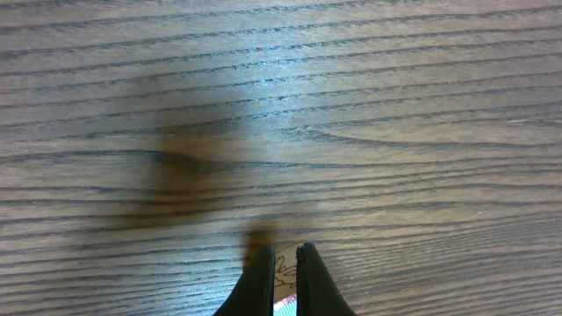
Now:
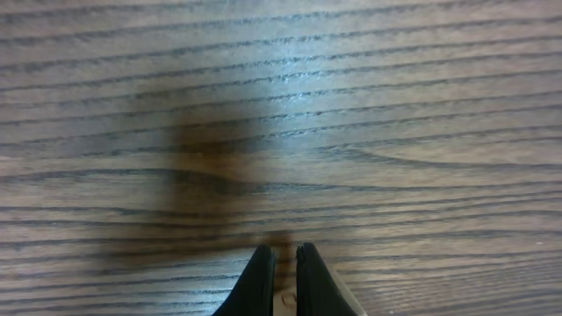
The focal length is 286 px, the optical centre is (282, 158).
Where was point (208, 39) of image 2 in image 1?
[176, 30]
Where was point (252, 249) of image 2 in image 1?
[223, 223]
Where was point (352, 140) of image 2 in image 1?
[312, 122]
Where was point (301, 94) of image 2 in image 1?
[264, 80]
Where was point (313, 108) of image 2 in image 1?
[275, 93]
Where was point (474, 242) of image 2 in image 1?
[424, 213]
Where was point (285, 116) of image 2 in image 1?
[250, 100]
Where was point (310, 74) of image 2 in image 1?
[271, 62]
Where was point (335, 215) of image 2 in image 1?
[298, 190]
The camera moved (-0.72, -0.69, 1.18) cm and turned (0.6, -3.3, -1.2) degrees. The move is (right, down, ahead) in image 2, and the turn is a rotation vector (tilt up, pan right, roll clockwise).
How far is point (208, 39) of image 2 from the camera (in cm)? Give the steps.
Match in image 1: (176, 30)
Lens distortion: small
Corrected for the turn = (176, 30) rotated by (-0.6, 3.3, 1.2) degrees = (197, 34)
Shift in x = 197 - 208 = -11 px
Pixels from centre = 197 - 282 = -85 px
Depth = (focal length × move right - pixels from centre × move ahead) / shift = (286 × (-0.72) - (-85) × 1.18) / (-11) = (-205.92 - (-100.3)) / (-11) = -105.62 / (-11) = 9.6 cm
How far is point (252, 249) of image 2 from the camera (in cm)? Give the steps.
Match in image 1: (223, 223)
Lens distortion: small
Corrected for the turn = (223, 223) rotated by (-0.6, 3.3, 1.2) degrees = (239, 224)
Shift in y = 224 - 249 = -25 px
Pixels from centre = 224 - 158 = 66 px
Depth = (focal length × move down - pixels from centre × move ahead) / shift = (286 × (-0.69) - 66 × 1.18) / (-25) = (-197.34 - 77.88) / (-25) = -275.22 / (-25) = 11.0 cm
